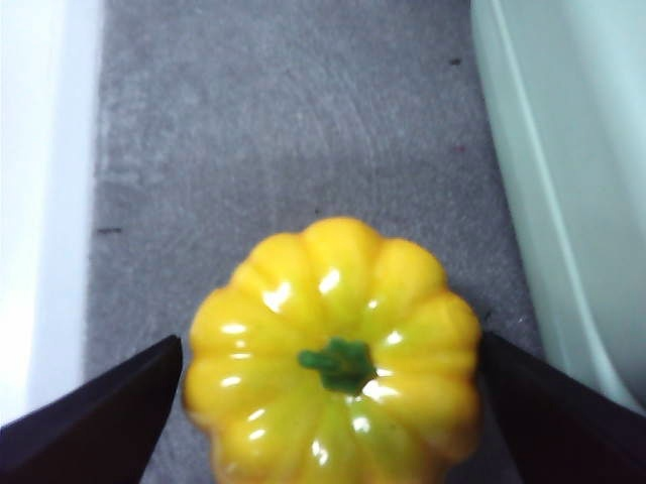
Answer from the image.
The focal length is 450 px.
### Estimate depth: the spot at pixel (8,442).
73 millimetres.

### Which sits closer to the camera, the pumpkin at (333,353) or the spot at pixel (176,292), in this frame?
It's the pumpkin at (333,353).

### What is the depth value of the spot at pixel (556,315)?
119 millimetres from the camera.

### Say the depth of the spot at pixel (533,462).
About 96 millimetres from the camera.

